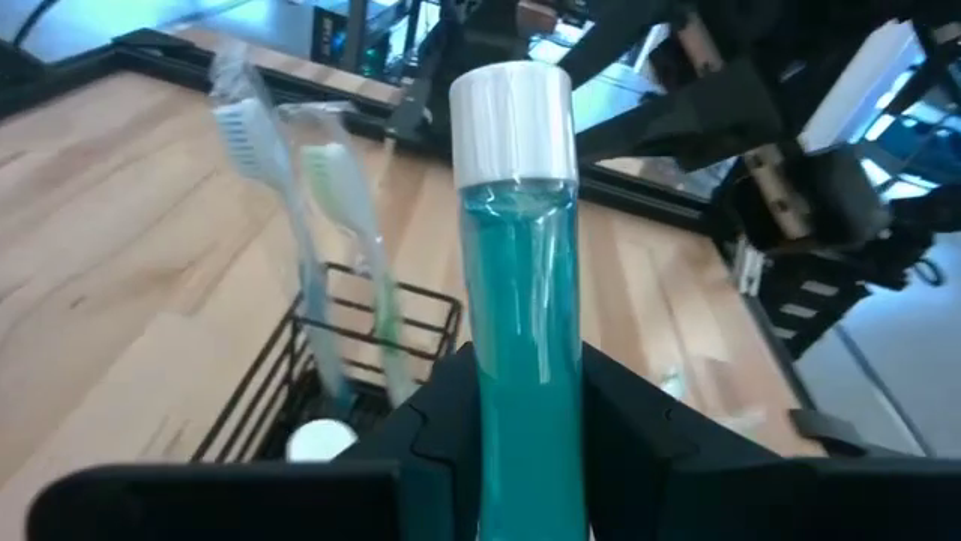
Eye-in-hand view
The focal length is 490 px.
(1) For an observer opposite the camera and looking at it, does the toothbrush near (259, 155) appear to the right of the white cap near (512, 119)?
Solution: Yes
(2) In the OpenGL convention, where the camera looks down the negative z axis, which object has a z value nearer to zero, the toothbrush near (259, 155) or the white cap near (512, 119)?
Solution: The white cap
(3) Someone told to hand over the left one of the toothbrush near (259, 155) and the white cap near (512, 119), as seen in this photo, gives the toothbrush near (259, 155). Was that wrong?
Solution: No
(4) Suppose a cable pulls the white cap near (512, 119) and the toothbrush near (259, 155) toward the lens at the same speed. Does the toothbrush near (259, 155) arrive first?
Solution: No
